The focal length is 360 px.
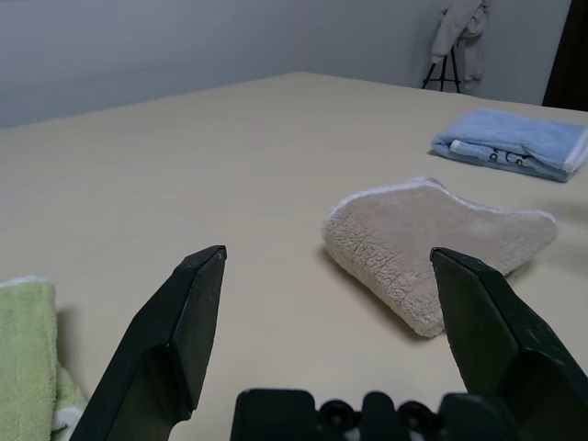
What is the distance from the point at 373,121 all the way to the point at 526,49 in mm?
1882

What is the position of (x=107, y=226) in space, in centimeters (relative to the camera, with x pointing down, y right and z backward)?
(0.3, -19.6, -37.8)

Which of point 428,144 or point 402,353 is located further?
point 428,144

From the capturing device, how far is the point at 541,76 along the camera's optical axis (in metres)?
1.968

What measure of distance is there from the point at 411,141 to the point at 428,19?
5.785ft

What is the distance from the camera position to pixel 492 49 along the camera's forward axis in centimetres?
203.1

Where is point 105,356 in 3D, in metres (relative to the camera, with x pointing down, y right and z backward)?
(0.087, -0.123, -0.235)

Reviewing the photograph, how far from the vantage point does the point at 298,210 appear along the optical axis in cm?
38.6

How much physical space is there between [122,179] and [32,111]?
1.704ft

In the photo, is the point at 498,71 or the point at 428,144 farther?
the point at 498,71

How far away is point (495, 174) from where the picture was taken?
436mm

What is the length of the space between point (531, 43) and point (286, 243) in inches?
89.24

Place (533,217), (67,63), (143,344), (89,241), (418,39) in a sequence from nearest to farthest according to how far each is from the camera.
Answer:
(143,344), (533,217), (89,241), (67,63), (418,39)

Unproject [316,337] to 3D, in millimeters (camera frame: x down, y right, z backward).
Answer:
(76, 15, -240)

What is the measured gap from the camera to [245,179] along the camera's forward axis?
0.461 metres

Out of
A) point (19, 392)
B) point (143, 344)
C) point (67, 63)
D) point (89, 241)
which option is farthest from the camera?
point (67, 63)

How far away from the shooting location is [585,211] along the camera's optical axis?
0.354 metres

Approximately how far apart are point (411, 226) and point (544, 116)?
53.4 centimetres

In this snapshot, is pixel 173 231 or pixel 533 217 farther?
pixel 173 231

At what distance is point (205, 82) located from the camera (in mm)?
1074

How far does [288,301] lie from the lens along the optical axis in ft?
0.887

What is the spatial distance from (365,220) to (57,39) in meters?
0.866

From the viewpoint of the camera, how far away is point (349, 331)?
0.797ft
